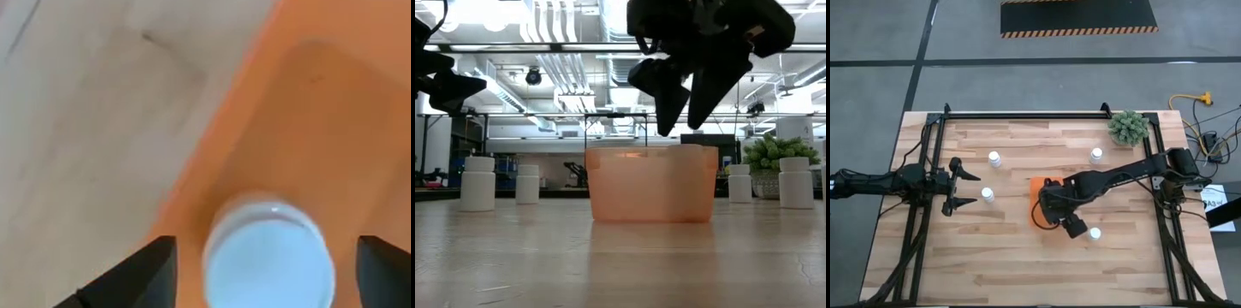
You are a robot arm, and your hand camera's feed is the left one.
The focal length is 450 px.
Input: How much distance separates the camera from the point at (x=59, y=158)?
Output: Around 19.8 centimetres
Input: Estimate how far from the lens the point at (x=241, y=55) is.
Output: Around 19.4 centimetres
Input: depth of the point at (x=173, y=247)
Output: Around 9.9 centimetres
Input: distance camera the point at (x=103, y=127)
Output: Around 19.7 centimetres
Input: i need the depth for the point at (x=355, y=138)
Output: Around 19.1 centimetres
